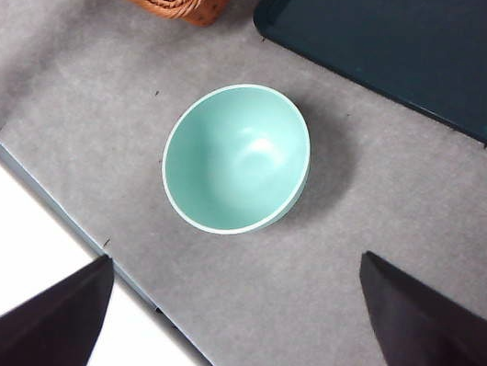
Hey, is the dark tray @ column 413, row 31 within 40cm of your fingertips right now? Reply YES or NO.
YES
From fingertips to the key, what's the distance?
I can't tell, because I don't see any key.
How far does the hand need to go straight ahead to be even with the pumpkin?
I can't find the pumpkin in this picture.
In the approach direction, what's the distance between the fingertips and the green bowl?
24.1cm more.
